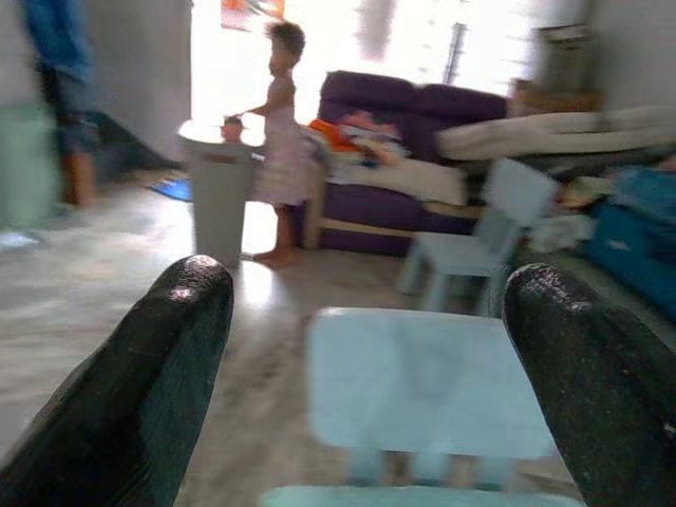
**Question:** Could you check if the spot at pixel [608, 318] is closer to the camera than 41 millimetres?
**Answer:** No

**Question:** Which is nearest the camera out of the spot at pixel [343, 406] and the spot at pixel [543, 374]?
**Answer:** The spot at pixel [543, 374]

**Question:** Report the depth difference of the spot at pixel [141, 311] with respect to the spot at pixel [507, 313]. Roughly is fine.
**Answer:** -28 millimetres

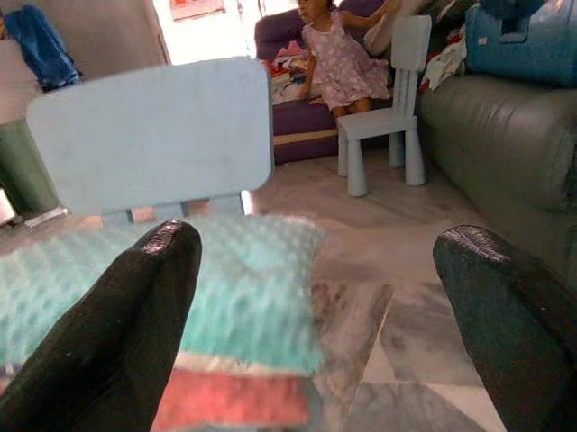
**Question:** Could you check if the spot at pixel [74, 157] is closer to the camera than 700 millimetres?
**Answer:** Yes

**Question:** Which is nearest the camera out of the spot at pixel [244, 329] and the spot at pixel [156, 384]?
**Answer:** The spot at pixel [156, 384]

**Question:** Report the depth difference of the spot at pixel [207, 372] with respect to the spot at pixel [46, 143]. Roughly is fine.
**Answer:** -233 millimetres

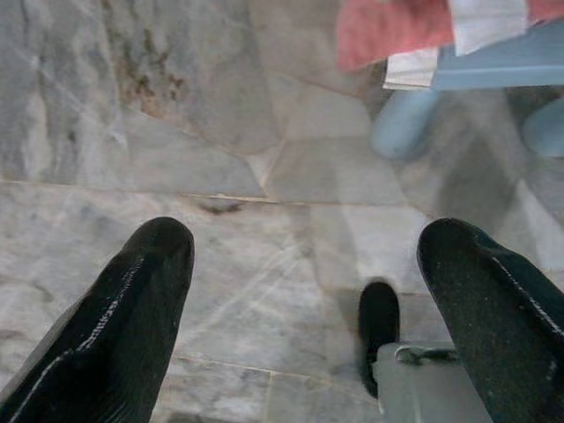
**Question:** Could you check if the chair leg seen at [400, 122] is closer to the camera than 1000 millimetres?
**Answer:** Yes

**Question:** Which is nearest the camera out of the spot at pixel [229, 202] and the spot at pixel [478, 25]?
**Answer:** The spot at pixel [478, 25]

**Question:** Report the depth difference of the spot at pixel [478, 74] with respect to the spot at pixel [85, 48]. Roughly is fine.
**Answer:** -442 millimetres

